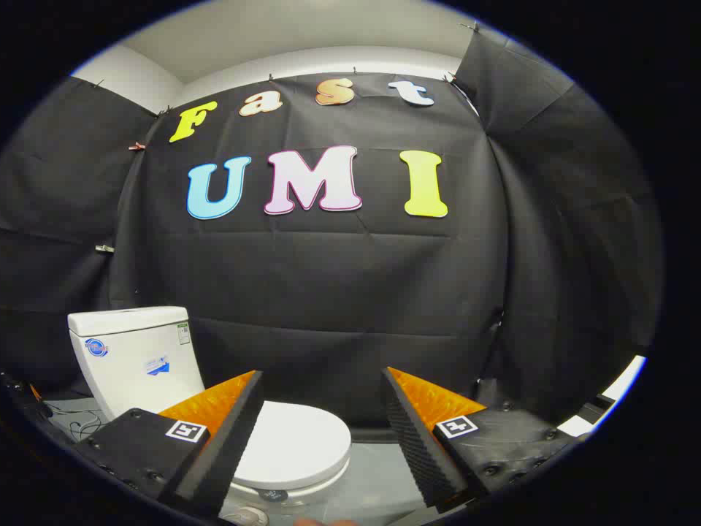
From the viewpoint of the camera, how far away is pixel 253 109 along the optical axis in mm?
951

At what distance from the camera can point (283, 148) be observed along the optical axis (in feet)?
2.909

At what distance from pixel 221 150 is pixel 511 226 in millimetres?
1293

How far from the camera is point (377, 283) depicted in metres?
0.776

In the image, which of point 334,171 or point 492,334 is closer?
point 492,334

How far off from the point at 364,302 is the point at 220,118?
4.371 ft

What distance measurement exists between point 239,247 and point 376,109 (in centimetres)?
93.4

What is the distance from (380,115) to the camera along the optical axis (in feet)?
2.909

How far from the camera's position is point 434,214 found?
800mm

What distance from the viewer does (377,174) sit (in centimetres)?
83.7

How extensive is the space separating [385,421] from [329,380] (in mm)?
297

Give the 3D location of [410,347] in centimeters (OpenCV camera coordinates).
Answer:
(20.5, 31.8, 73.8)

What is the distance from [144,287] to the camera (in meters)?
0.848

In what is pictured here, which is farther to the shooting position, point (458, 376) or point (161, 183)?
point (161, 183)

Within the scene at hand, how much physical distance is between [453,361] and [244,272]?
833mm

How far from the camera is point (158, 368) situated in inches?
14.64

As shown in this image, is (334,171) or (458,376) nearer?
(458,376)

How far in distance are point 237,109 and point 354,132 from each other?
2.383 ft

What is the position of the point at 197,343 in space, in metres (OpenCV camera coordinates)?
(-0.610, 0.374, 0.771)

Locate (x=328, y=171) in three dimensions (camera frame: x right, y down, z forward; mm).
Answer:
(-74, -405, 857)

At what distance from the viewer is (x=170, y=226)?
0.856m
